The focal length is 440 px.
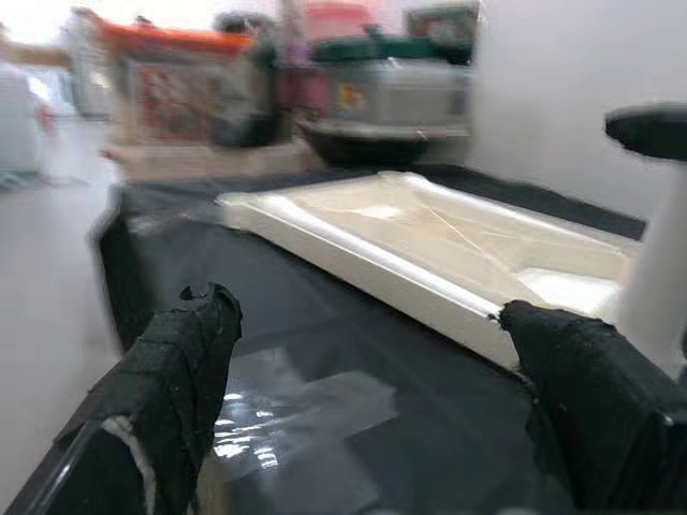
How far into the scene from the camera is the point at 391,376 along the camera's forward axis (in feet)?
1.09

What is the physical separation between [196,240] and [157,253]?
56 millimetres

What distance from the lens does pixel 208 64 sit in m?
1.04

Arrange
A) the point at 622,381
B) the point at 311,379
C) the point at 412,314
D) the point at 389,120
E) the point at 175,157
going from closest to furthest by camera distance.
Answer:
the point at 622,381, the point at 311,379, the point at 412,314, the point at 389,120, the point at 175,157

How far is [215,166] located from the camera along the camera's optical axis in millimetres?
1096

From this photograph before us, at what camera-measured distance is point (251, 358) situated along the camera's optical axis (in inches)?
13.42

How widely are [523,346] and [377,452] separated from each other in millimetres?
199

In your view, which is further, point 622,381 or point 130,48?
point 130,48

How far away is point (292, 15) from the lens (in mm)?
1225

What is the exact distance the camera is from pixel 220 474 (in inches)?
9.62

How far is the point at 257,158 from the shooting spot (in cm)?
113.2

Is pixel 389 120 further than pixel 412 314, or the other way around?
pixel 389 120

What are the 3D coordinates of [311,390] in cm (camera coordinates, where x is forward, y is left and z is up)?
(31.2, 2.5, -9.9)

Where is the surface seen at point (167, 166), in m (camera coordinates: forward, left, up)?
(1.052, 0.432, 0.210)

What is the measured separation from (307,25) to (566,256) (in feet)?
3.47

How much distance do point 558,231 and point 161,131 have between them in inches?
36.15

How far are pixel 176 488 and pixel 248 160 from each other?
1.12 meters

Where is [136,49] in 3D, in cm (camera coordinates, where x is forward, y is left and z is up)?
(97.3, 47.0, 45.7)

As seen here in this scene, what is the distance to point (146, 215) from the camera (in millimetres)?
608

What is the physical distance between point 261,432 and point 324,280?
0.22m

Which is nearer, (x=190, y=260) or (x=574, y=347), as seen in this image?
(x=574, y=347)

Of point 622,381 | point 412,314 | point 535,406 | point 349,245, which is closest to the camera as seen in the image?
point 622,381

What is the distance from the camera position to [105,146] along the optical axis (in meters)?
1.03
